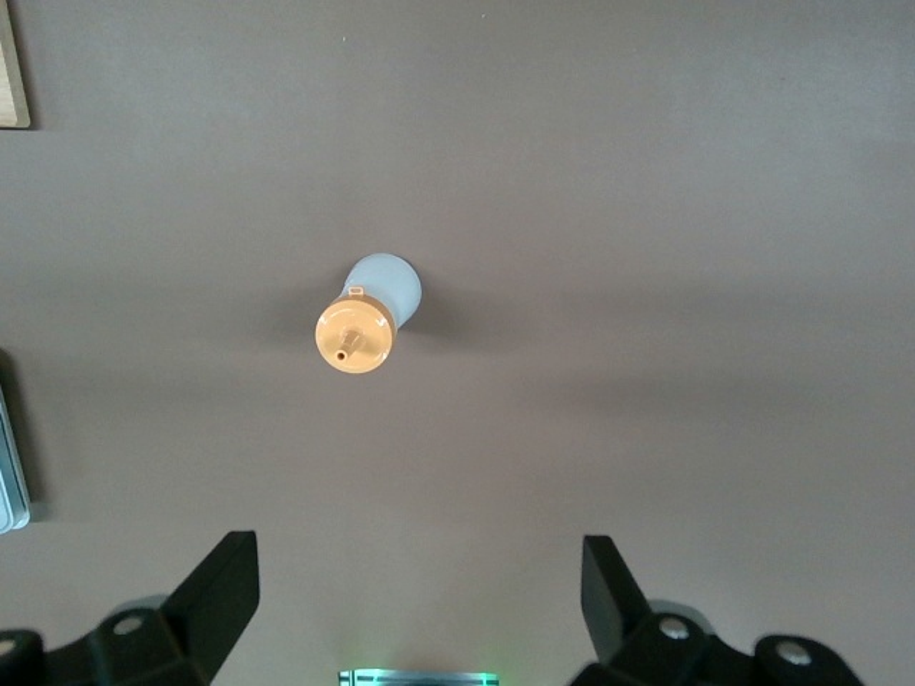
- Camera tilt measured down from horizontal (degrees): 73
